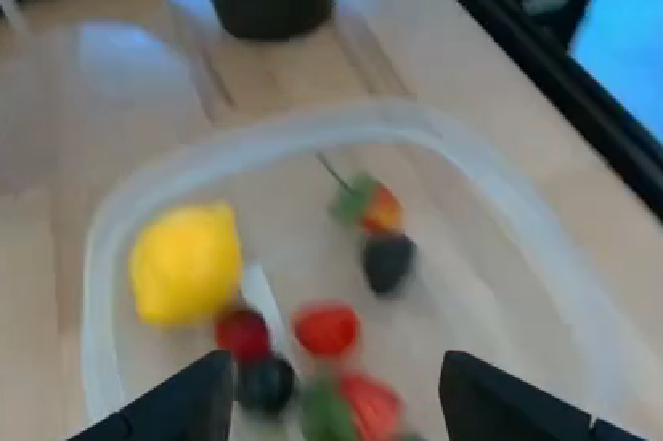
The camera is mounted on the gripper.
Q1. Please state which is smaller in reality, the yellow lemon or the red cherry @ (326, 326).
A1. The red cherry.

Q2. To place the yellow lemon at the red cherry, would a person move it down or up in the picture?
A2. Down.

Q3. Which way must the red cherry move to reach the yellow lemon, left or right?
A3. Left.

